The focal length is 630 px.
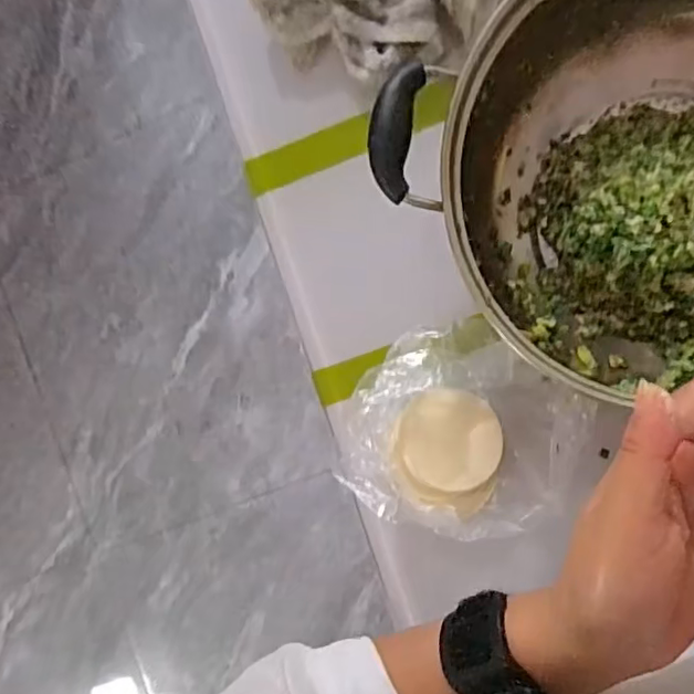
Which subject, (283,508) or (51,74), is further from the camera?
(51,74)

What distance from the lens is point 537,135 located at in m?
0.487

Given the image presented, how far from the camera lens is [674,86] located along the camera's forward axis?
0.468 m

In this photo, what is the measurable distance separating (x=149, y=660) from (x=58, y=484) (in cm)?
42.5

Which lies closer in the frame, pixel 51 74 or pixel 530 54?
pixel 530 54

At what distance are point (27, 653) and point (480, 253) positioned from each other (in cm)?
147.7

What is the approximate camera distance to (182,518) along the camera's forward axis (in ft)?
4.344

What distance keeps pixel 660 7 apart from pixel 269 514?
1103 millimetres

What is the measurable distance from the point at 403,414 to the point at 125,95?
48.28 inches

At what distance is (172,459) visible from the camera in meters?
1.358

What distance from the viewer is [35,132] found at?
5.079 feet

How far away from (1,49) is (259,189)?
133.0cm

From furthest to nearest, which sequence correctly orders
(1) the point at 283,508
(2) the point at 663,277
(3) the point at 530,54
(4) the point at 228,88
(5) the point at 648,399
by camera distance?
(1) the point at 283,508 > (4) the point at 228,88 > (3) the point at 530,54 > (2) the point at 663,277 > (5) the point at 648,399

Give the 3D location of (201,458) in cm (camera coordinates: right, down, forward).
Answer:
(-28.7, 23.9, 134.3)

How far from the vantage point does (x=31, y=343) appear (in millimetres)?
1511

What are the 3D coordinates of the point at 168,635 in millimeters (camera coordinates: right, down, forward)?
(-380, 634, 1366)

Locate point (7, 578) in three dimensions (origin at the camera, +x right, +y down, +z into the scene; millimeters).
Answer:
(-730, 521, 1459)

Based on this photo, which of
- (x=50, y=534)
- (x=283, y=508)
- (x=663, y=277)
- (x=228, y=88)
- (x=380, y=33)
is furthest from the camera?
(x=50, y=534)

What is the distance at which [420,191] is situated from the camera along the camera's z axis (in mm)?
432

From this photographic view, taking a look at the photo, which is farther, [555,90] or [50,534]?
[50,534]

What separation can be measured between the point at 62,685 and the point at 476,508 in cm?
136.6

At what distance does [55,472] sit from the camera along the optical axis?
1426 millimetres

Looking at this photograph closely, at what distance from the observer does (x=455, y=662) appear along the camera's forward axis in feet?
0.833
